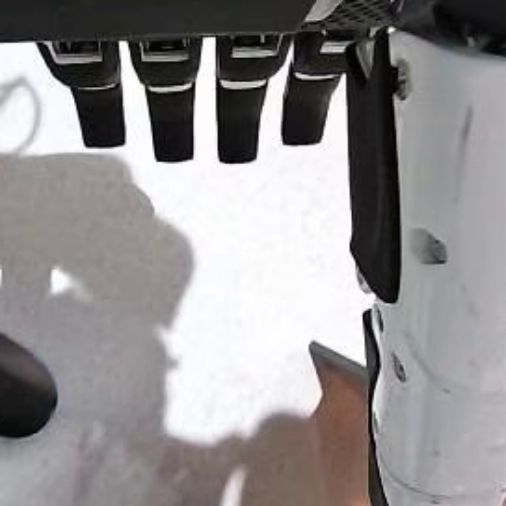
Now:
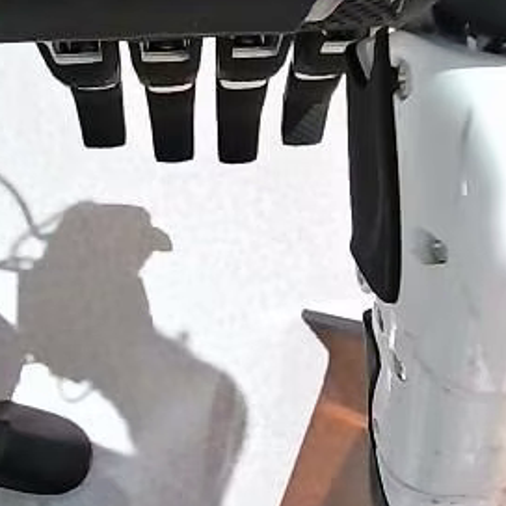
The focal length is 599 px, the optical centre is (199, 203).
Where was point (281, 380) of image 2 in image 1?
[268, 403]
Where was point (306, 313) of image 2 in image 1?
[313, 345]
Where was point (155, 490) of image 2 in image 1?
[104, 470]
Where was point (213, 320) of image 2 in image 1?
[221, 317]
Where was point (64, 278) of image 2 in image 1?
[87, 217]
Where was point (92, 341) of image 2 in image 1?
[93, 293]
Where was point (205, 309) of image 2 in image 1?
[217, 302]
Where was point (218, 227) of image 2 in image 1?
[258, 224]
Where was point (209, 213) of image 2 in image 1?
[254, 205]
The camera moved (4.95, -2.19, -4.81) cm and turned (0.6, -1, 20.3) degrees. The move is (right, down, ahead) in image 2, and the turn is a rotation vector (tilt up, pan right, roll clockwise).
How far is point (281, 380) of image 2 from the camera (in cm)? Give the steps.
Same point in image 1: (268, 403)
Lens distortion: small
Without the rotation = (268, 403) rotated by (-0.6, 1, -20.3) degrees = (345, 372)
Shift in x = 345 − 281 = 64 px
Pixels from centre = 345 − 199 = 146 px
Depth = (focal length × move right − pixels from centre × move ahead) / shift = (599 × 4.95 − 146 × (-4.81)) / 64 = (2965.05 − (-702.26)) / 64 = 3667.31 / 64 = 57.3 cm
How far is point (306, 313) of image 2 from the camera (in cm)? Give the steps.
Same point in image 1: (313, 345)
Lens distortion: small
Without the rotation = (313, 345) rotated by (-0.6, 1, -20.3) degrees = (368, 302)
Shift in x = 368 − 306 = 62 px
Pixels from centre = 368 − 199 = 169 px
Depth = (focal length × move right − pixels from centre × move ahead) / shift = (599 × 4.95 − 169 × (-4.81)) / 62 = (2965.05 − (-812.89)) / 62 = 3777.94 / 62 = 60.9 cm
